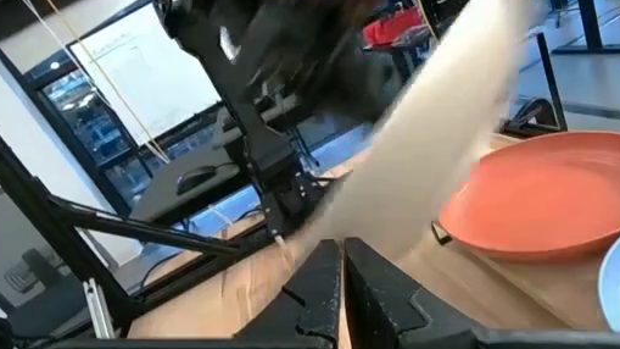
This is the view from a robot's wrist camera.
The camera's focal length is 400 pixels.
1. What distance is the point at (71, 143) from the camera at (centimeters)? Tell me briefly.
The distance between the lens and the point at (71, 143) is 331.7cm.
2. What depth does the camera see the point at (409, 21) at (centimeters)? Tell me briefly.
Seen from the camera, the point at (409, 21) lies at a depth of 255.5cm.
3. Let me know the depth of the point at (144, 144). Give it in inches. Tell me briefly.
Relative to the camera, the point at (144, 144) sits at a depth of 129.2in.
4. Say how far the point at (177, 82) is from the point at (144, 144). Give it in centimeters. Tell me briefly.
The actual distance between the point at (177, 82) and the point at (144, 144) is close to 59.1cm.
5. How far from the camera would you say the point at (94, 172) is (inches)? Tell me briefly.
The point at (94, 172) has a depth from the camera of 133.3in.
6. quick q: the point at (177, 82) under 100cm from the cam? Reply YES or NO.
NO
